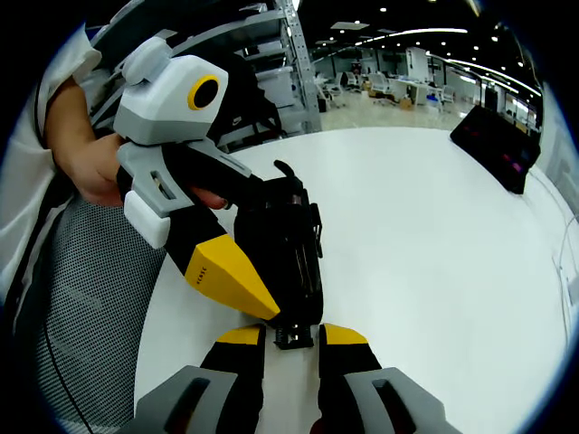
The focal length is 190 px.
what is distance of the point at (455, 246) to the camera The point at (455, 246) sits about 14.1 centimetres away.
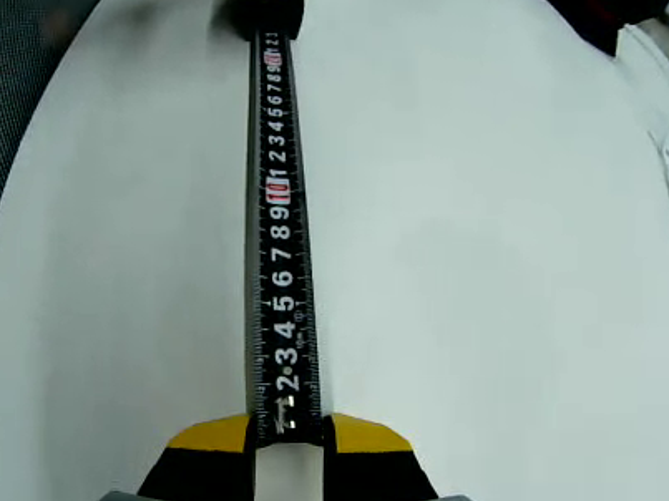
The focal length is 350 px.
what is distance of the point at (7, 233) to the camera The point at (7, 233) sits about 13.0 centimetres away.
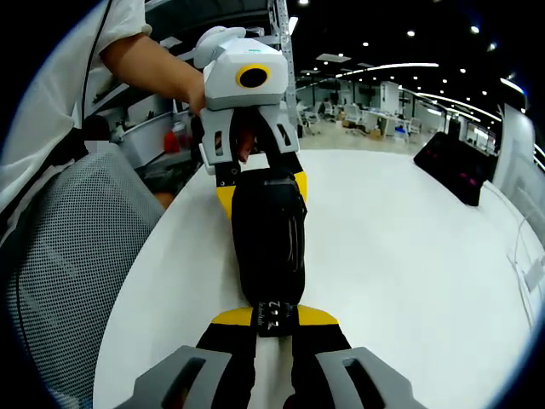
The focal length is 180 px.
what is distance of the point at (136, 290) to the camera The point at (136, 290) sits about 13.2 centimetres away.
